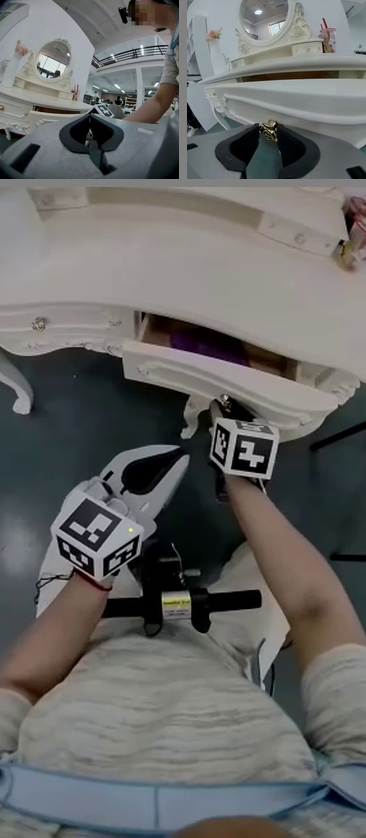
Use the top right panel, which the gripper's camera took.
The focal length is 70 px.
**Between the surface at (199, 100) and the surface at (211, 44), what's closest to the camera? Tell me briefly.**
the surface at (211, 44)

**Tell me how far it is between the surface at (263, 64) and the surface at (199, 100). Tell me briefly.**
Roughly 47.9 inches in a straight line.

**Taking depth into account, what's the distance between the surface at (286, 26) and the surface at (204, 129)? Answer in a sentence.**
That's roughly 65.2 inches.

**Distance of the surface at (307, 28) from the lens? Tell me briefly.**
Roughly 15.5 inches.

